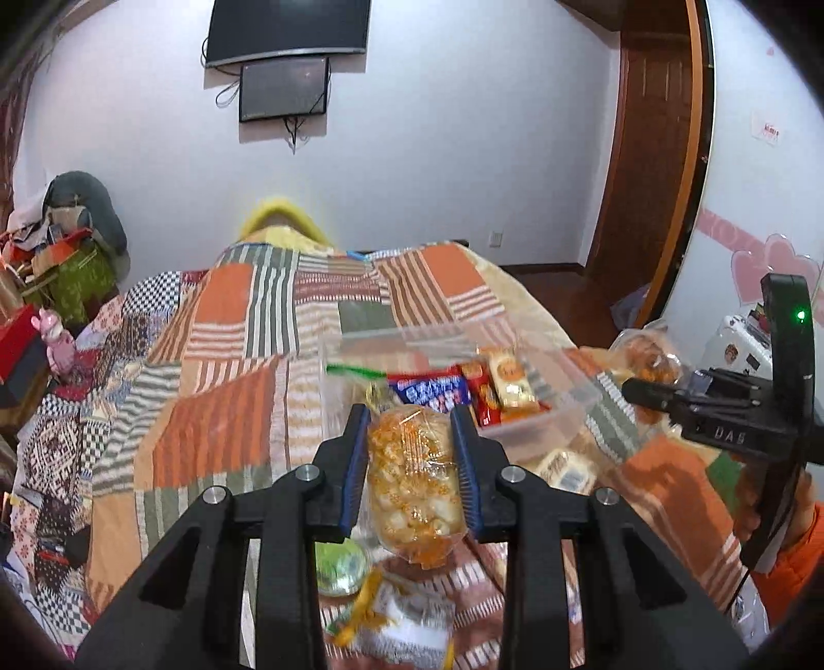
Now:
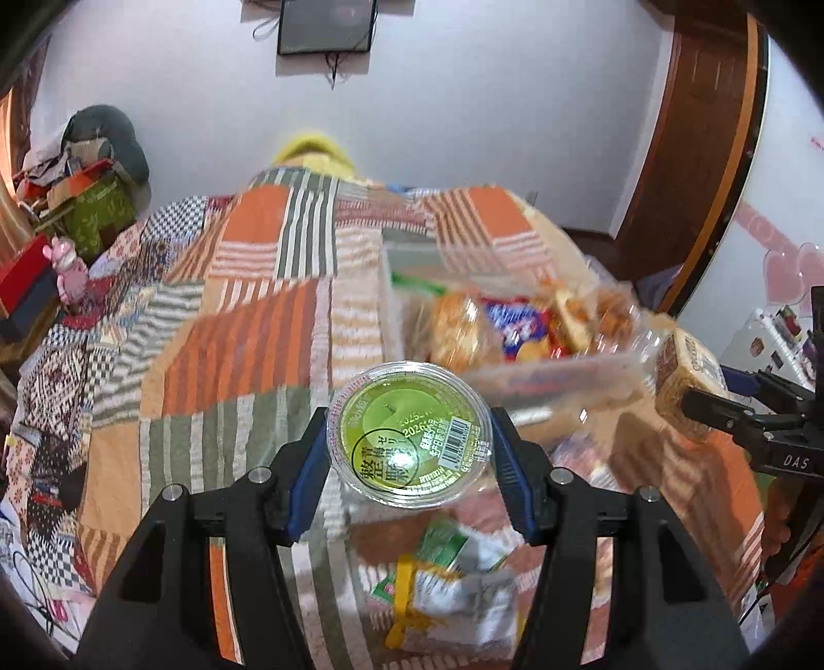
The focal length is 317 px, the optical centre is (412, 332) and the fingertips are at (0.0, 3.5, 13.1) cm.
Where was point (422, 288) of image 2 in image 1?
[355, 374]
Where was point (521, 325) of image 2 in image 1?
[447, 396]
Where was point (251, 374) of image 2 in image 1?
[223, 454]
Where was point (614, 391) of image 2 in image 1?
[553, 441]
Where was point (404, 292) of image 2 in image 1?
[340, 378]
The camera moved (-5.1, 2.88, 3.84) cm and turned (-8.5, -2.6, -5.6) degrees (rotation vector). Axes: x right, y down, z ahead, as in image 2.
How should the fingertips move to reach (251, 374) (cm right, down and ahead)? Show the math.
Same point in image 1: (223, 454)
Lens distortion: too large to triangulate
Depth by eye ≈ 25.4 cm
Right of the camera ≈ -14.3 cm
Down from the camera ≈ 3.7 cm
From the fingertips = (right, down, depth) - fingertips = (-14.3, 3.7, 25.4) - (0.0, 3.5, 13.1) = (-14.3, 0.2, 12.3) cm
If I closed now, would that point be between the fingertips? no
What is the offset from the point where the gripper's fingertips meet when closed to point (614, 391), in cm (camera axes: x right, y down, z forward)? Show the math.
Same point in image 1: (553, 441)
Lens distortion: too large to triangulate
Depth by eye ≈ 25.4 cm
Right of the camera ≈ 19.2 cm
Down from the camera ≈ 5.6 cm
From the fingertips = (right, down, depth) - fingertips = (19.2, 5.6, 25.4) - (0.0, 3.5, 13.1) = (19.2, 2.1, 12.3) cm
If I closed now, would that point be between the fingertips? no
